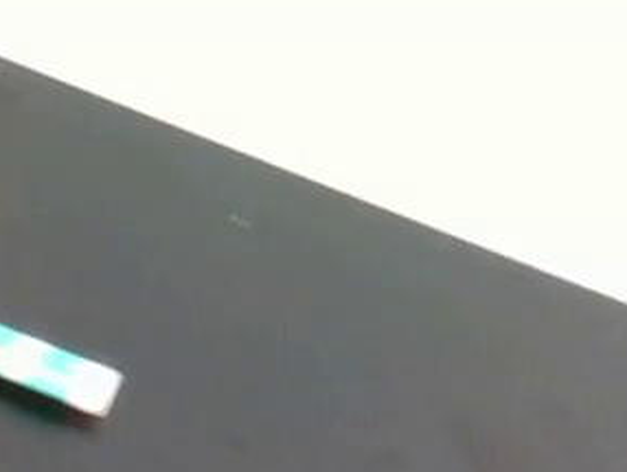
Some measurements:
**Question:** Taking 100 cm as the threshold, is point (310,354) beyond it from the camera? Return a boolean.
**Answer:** false

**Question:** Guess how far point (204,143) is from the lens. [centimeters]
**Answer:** 77.4 cm

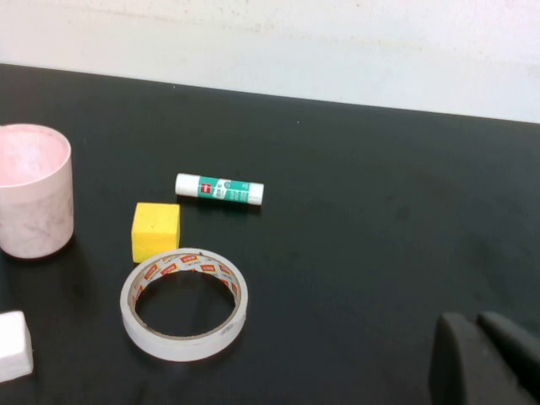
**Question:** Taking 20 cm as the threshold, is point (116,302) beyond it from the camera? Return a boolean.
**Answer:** true

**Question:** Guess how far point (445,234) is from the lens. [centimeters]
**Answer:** 51.6 cm

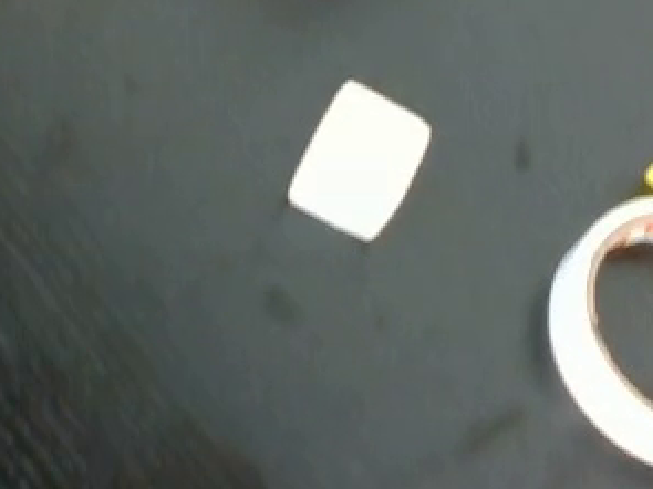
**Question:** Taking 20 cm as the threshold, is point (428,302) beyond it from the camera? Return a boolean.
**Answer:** true

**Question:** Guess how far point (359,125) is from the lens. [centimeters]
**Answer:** 45.5 cm

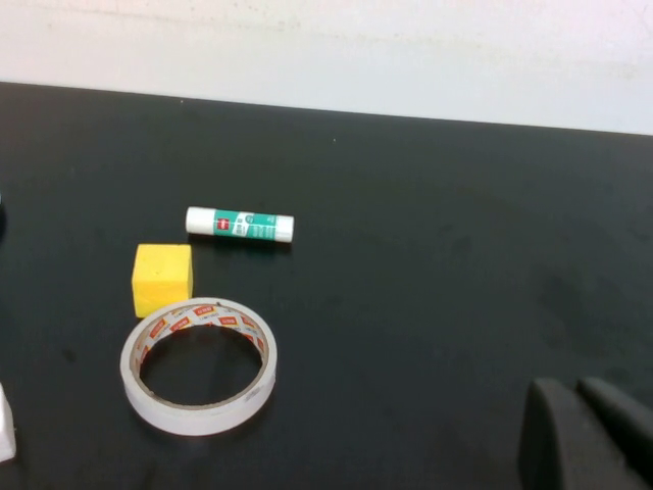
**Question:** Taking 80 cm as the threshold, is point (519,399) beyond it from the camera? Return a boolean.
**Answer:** false

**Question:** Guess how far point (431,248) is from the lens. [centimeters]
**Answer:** 53.0 cm

